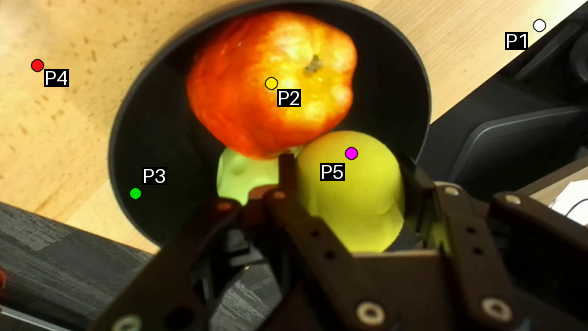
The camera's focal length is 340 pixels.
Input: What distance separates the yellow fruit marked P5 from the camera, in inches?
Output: 5.6 inches.
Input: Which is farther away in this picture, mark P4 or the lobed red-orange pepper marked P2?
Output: Mark P4.
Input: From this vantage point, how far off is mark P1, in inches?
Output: 9.9 inches.
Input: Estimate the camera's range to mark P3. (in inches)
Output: 7.5 inches.
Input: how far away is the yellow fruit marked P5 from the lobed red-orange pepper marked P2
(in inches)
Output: 1.8 inches.
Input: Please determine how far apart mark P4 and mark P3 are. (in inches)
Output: 3.3 inches.
